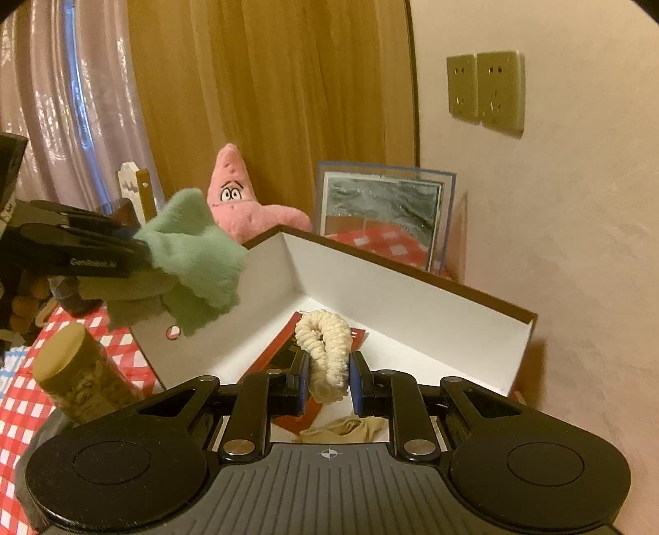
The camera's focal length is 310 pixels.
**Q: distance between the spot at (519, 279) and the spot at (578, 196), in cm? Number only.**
12.9

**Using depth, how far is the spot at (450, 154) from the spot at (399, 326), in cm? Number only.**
27.4

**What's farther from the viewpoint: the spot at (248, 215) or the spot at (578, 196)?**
spot at (248, 215)

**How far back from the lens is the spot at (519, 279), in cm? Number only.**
29.1

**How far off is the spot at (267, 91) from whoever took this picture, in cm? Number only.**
45.0

